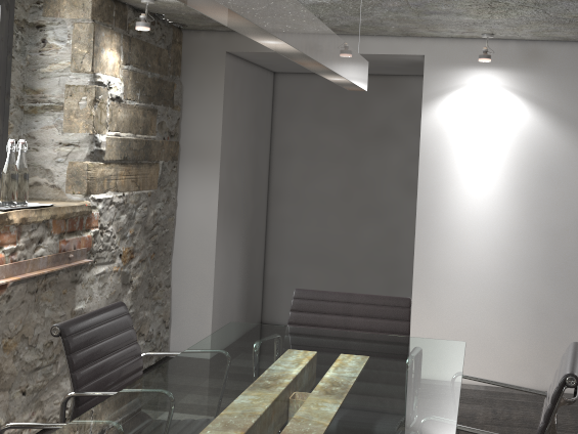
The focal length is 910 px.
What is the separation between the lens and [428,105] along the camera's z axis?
5620mm

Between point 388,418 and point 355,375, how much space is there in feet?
1.46

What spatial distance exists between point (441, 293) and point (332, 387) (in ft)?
10.3

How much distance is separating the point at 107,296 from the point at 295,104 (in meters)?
2.75

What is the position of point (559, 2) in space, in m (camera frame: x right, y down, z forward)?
(1.27, -1.01, 4.15)

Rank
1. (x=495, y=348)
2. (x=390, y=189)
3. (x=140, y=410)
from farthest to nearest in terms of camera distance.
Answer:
(x=390, y=189) > (x=495, y=348) > (x=140, y=410)

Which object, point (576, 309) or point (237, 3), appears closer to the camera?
point (237, 3)

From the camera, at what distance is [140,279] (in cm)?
541

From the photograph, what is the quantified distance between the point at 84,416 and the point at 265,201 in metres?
4.98

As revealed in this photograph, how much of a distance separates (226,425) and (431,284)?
3.58 metres

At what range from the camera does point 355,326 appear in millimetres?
3558

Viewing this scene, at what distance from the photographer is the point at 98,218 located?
4.80 m

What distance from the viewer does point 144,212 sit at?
5.44 m

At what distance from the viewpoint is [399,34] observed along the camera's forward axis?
18.2ft

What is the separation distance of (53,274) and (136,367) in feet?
4.50

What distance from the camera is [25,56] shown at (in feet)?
15.3

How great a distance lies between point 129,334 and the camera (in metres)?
3.15

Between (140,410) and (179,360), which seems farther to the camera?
(179,360)

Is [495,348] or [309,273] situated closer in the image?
[495,348]

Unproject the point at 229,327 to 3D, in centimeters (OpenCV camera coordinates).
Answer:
(-22, 41, 348)

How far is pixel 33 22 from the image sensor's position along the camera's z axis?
15.3 ft

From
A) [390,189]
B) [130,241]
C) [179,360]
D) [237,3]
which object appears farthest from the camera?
[390,189]

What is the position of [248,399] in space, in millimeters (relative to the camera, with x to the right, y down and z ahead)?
(-108, 489, 2489)
